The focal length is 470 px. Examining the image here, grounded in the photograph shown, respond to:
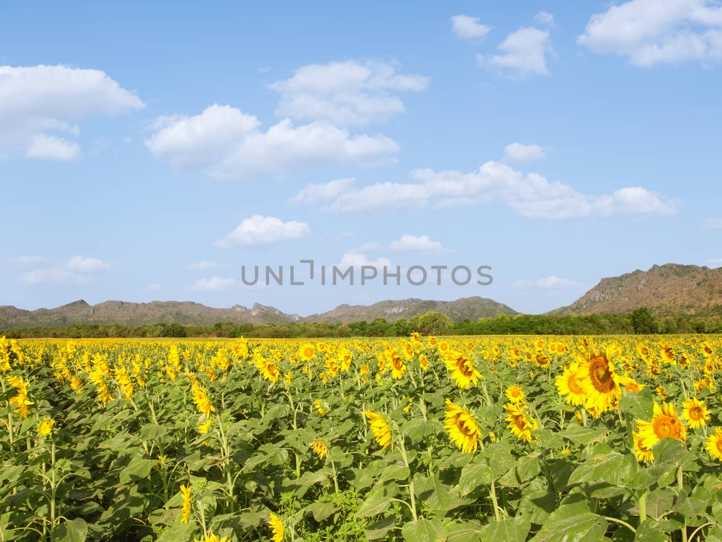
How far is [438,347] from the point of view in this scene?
5.38m

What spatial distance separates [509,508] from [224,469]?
7.72ft

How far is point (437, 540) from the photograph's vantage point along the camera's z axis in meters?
2.49

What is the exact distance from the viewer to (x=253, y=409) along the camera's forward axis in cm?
609

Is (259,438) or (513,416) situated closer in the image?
(513,416)

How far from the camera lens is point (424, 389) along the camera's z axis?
547 cm

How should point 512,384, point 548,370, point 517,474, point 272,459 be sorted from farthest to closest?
point 548,370
point 512,384
point 272,459
point 517,474

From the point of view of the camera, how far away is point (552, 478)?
236 centimetres

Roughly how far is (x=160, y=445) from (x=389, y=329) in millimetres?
57019

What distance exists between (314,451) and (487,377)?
7.80ft

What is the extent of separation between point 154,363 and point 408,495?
829 cm

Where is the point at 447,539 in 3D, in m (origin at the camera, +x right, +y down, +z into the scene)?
(0.49, 1.52, 2.66)

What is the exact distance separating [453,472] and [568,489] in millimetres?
943

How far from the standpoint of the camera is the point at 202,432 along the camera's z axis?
3926mm

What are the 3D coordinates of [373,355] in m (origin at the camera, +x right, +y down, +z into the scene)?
(0.25, 1.67, 9.19)

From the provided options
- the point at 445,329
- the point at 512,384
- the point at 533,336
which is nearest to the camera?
the point at 512,384

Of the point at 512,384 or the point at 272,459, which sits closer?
the point at 272,459

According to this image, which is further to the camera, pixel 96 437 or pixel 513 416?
pixel 96 437

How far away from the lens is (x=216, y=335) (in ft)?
213

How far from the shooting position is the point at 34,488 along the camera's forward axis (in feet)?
10.3

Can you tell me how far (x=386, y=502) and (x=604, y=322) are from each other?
193 feet

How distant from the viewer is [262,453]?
4.35 meters

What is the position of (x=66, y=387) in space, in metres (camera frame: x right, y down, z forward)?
(-5.06, 2.00, 8.14)
